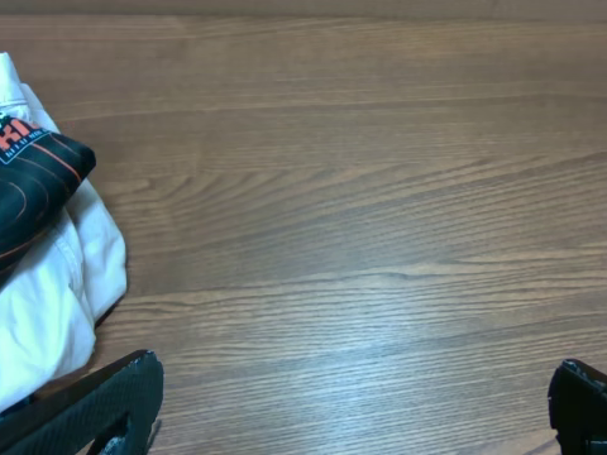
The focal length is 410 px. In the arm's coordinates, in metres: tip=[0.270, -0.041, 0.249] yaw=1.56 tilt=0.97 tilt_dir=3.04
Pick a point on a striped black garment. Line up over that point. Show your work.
Striped black garment: pixel (22, 166)
Where the gripper would land: (308, 431)
Gap right in the image ≈ -0.211 m
Gap up in the image ≈ 0.153 m
Image right, in the arm's axes = (cos(yaw), sin(yaw)) = (cos(1.56), sin(1.56)) = (0.011, 1.000)
Image up, in the arm's axes = (-sin(yaw), cos(yaw)) = (-1.000, 0.011)
Move = gap right × image right + gap up × image up = -0.211 × (0.011, 1.000) + 0.153 × (-1.000, 0.011) = (-0.155, -0.209) m
Goal = tip + move = (0.270, -0.041) + (-0.155, -0.209) = (0.115, -0.250) m
Length of the move = √((-0.155)² + (-0.209)²) = 0.260 m
Lined up to begin with (within 0.02 m)? 0.260 ≥ 0.02, so no
